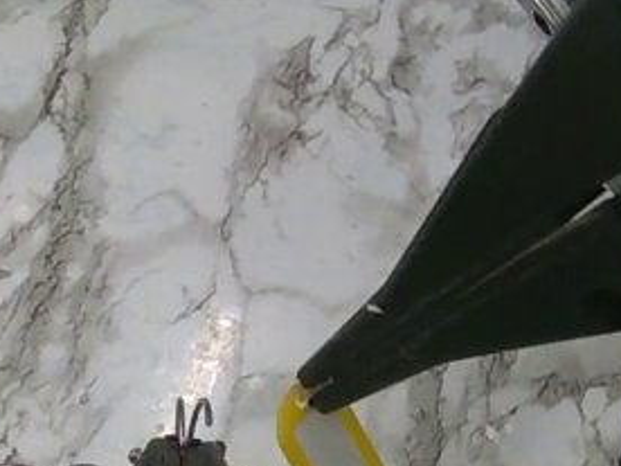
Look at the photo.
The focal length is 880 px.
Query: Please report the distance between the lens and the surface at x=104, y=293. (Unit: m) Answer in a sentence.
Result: Along the camera's viewing axis, the surface at x=104, y=293 is 0.378 metres out.
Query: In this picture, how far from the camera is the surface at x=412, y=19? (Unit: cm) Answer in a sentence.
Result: The distance from the camera to the surface at x=412, y=19 is 49.9 centimetres.
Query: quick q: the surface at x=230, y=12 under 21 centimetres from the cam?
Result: no
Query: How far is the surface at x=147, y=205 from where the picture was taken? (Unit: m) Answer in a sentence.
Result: The camera is separated from the surface at x=147, y=205 by 0.407 metres.
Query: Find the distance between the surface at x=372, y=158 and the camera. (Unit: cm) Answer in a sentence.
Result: In this image, the depth of the surface at x=372, y=158 is roughly 44.3 centimetres.
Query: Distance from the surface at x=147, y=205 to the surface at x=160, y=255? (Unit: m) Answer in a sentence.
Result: The vector from the surface at x=160, y=255 to the surface at x=147, y=205 has a length of 0.027 metres.
